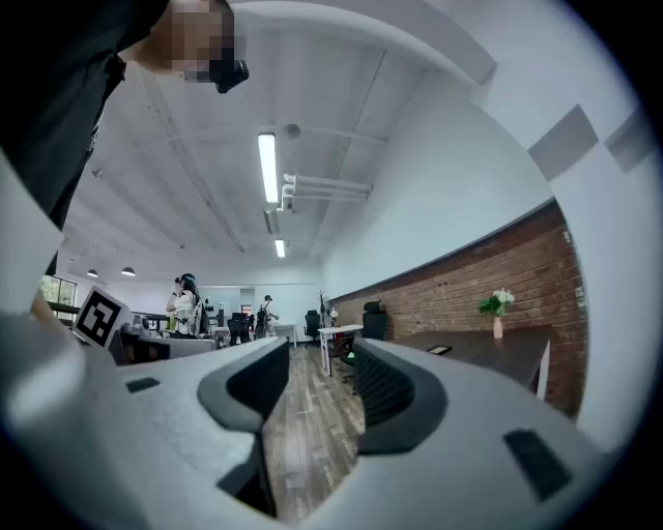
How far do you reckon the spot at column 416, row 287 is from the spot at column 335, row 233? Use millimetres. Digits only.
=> 2889
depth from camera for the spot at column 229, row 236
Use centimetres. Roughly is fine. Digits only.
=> 398
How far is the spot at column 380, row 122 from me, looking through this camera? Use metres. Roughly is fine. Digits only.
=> 1.46
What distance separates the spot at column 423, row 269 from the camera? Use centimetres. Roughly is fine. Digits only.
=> 152
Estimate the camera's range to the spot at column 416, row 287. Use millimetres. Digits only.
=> 1608
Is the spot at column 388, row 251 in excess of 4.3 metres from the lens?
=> No.
